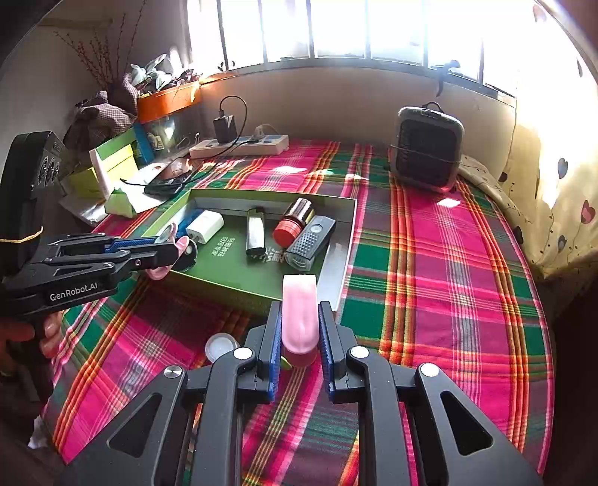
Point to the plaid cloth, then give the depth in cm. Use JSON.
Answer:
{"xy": [448, 280], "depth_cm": 20.4}

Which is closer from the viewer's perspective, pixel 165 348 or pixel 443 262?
pixel 165 348

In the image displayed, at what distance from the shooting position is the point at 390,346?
0.17 meters

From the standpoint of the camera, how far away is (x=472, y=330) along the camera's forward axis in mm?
159

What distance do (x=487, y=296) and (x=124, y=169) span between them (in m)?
0.81

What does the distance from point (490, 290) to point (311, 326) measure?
0.22m

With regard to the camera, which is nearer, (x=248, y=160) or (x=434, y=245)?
(x=434, y=245)

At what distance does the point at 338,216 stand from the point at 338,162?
201 mm

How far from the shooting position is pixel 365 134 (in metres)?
0.50

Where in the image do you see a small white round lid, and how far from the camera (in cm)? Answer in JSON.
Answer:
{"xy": [221, 345], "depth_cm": 16.0}

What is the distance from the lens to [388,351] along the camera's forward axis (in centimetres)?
16.1

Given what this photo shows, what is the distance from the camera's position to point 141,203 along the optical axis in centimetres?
32.7

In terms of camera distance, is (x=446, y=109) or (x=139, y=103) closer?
(x=446, y=109)

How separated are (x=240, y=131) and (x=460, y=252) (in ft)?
2.13

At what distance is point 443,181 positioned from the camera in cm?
29.9

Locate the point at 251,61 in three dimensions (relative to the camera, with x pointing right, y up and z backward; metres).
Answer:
(-0.134, 0.551, -0.491)

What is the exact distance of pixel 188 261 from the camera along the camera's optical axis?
0.23m

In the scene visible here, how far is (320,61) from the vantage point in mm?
419

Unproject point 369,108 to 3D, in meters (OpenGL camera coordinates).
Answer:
(0.171, 0.338, -0.454)
